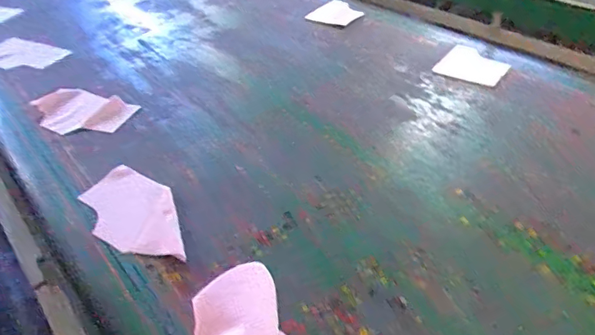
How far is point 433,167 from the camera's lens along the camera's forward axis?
40.18 inches

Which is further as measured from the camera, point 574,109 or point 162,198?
point 574,109

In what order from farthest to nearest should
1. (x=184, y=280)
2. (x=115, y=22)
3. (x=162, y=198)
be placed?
(x=115, y=22)
(x=162, y=198)
(x=184, y=280)

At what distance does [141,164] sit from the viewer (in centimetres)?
124.1

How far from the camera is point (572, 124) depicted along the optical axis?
107.0 centimetres

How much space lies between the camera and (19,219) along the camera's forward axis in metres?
1.054

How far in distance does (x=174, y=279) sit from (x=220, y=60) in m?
0.738

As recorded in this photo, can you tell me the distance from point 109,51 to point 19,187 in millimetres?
515

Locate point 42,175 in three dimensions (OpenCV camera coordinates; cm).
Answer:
(-62.7, 1.9, 122.4)

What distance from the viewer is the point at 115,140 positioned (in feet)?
3.971

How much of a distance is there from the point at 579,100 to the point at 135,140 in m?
1.042

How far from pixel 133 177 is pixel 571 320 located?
81.9 centimetres

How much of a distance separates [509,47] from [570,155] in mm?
440

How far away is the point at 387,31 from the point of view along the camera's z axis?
1.438 meters

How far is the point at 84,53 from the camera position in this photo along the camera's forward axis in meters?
1.530

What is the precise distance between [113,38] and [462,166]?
1180 millimetres

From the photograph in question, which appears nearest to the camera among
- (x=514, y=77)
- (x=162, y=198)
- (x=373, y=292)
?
(x=373, y=292)

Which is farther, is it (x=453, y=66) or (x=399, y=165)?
(x=453, y=66)

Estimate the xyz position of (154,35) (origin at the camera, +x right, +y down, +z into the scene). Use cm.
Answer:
(-45.0, -41.5, 156.3)

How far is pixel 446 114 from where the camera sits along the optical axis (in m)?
1.132

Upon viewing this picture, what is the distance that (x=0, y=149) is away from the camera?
1.187 meters

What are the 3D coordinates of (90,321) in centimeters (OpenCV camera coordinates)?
(-37.2, 27.7, 89.7)

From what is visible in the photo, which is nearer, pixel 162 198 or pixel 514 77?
pixel 162 198
